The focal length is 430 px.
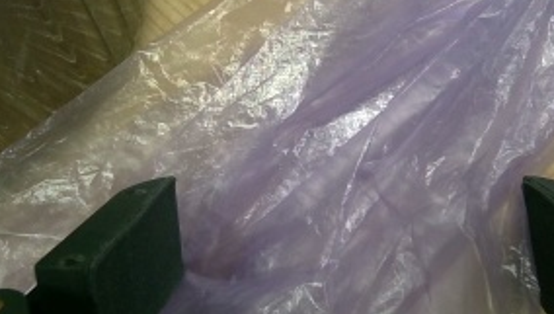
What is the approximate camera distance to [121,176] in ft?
0.334

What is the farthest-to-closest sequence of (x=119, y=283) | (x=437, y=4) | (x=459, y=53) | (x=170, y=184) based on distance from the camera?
(x=437, y=4), (x=459, y=53), (x=170, y=184), (x=119, y=283)

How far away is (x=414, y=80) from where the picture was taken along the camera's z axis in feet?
0.361

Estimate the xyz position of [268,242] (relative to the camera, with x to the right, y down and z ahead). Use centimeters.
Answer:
(-0.2, 1.9, 9.2)

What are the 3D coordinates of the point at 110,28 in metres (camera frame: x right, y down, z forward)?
(-0.053, -0.041, 0.142)

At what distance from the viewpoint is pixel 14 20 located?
120mm

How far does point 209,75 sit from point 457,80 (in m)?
0.072

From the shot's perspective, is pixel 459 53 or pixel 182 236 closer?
pixel 182 236

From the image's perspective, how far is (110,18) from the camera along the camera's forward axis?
14.2 centimetres

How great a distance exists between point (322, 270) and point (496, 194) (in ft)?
0.140

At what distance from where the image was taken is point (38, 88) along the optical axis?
0.430ft

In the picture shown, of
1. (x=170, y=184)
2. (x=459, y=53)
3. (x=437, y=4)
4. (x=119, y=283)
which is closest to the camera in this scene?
(x=119, y=283)

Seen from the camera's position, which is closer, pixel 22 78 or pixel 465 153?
pixel 465 153

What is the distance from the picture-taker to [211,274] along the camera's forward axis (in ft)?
0.295

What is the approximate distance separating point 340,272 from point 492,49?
8.3 cm

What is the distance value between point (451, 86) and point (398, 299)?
57 millimetres

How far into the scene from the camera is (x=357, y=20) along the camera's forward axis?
128 millimetres

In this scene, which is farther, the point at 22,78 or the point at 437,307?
the point at 22,78

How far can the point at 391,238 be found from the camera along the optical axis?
0.089 meters

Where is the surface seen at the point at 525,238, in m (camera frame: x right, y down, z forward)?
(0.053, 0.017, 0.086)

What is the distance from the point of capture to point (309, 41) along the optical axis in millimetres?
123

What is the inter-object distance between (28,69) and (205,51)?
1.99 inches

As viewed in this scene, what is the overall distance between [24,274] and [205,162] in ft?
0.146
